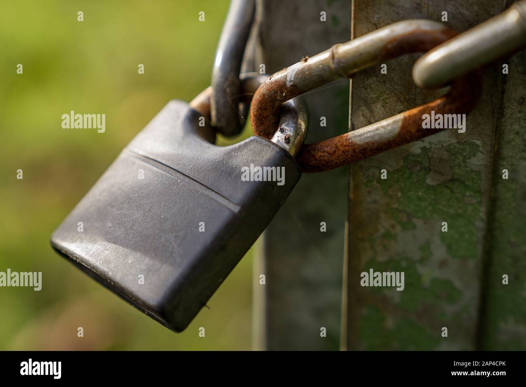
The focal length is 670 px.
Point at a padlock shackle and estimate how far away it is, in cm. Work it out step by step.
Pixel: (287, 112)
Edges: (205, 88), (308, 128)
Size in the image = sqrt((308 - 205)^2 + (128 - 88)^2) = 110 px
Actual size: about 2.9 cm
Depth = focal length * actual size / size in the image = 670 * 2.9 / 110 = 17.7 cm
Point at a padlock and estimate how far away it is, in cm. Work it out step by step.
Pixel: (181, 209)
Edges: (93, 277), (305, 112)
Size in the image = sqrt((305 - 93)^2 + (277 - 112)^2) = 269 px
Actual size: about 7.2 cm
Depth = focal length * actual size / size in the image = 670 * 7.2 / 269 = 17.9 cm
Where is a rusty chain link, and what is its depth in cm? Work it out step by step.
Pixel: (348, 66)
Edges: (252, 125), (478, 75)
Size in the image = sqrt((478 - 252)^2 + (125 - 75)^2) = 231 px
Actual size: about 5.5 cm
Depth = focal length * actual size / size in the image = 670 * 5.5 / 231 = 16.0 cm
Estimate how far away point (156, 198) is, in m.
0.187
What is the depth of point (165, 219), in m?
0.182
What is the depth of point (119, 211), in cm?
19.3
